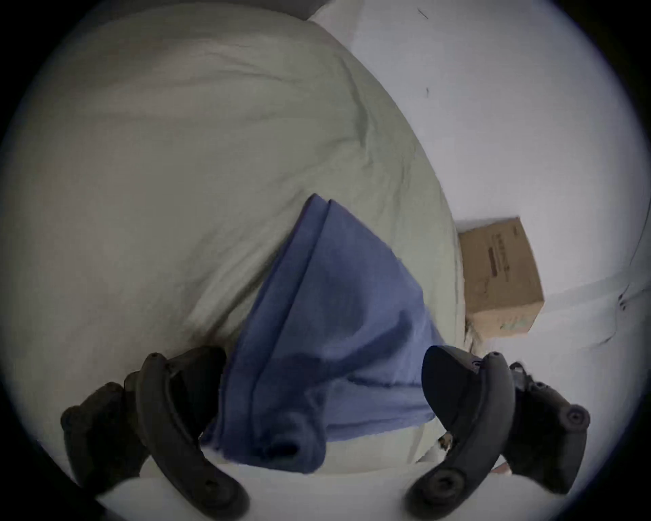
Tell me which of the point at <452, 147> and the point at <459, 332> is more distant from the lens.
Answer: point at <452, 147>
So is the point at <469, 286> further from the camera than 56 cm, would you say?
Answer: Yes.
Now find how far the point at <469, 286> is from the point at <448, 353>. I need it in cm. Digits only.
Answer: 114.4
